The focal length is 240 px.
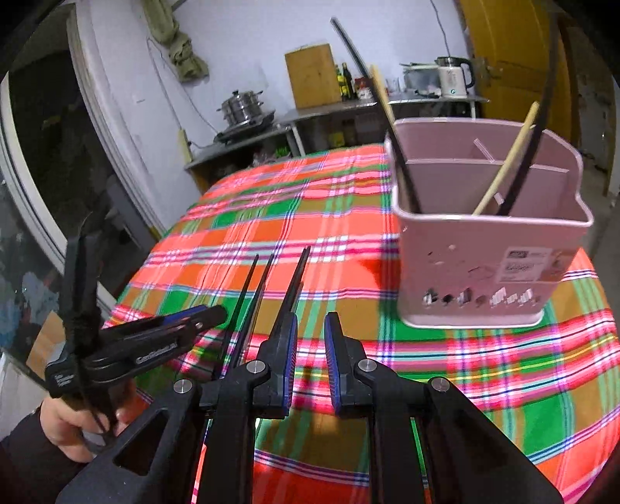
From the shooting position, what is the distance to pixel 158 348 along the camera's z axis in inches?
4.88

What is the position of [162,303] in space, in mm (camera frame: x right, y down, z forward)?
(-216, 64, 303)

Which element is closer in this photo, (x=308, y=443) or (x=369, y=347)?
(x=308, y=443)

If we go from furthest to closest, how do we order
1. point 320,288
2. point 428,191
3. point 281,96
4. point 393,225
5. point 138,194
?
point 281,96 → point 138,194 → point 393,225 → point 320,288 → point 428,191

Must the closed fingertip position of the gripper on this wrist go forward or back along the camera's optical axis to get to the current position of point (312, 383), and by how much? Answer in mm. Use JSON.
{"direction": "forward", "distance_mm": 44}

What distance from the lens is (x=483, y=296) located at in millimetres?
137

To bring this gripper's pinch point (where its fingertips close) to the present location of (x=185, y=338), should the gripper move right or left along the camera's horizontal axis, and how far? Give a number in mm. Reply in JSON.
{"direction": "left", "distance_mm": 85}

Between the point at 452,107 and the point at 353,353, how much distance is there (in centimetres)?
171.3

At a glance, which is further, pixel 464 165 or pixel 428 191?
pixel 428 191

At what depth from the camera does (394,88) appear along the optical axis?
112.2 cm

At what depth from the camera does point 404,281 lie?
0.533 feet

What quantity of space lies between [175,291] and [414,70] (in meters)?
1.548

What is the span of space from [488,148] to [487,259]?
0.099 metres

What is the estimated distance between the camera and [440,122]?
14.3 cm

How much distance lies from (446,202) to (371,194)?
203 millimetres

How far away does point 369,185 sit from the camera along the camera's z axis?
0.355 meters

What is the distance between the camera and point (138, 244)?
6.104ft

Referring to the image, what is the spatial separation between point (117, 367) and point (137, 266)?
2.471 metres

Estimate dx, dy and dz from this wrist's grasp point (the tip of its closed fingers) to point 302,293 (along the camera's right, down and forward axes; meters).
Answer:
(-0.007, -0.002, 0.117)

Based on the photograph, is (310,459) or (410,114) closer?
(310,459)

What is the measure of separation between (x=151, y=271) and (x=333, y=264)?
0.341 m

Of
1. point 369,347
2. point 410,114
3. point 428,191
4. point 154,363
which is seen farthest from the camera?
point 410,114

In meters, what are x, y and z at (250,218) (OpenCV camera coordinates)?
(-0.094, -0.069, 0.384)

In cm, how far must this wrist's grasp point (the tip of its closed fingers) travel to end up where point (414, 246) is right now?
7.6

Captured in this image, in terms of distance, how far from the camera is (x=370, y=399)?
0.214ft

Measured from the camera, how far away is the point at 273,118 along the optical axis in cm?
134.1

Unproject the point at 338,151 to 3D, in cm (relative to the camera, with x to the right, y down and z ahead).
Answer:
(7.6, -27.1, 54.9)
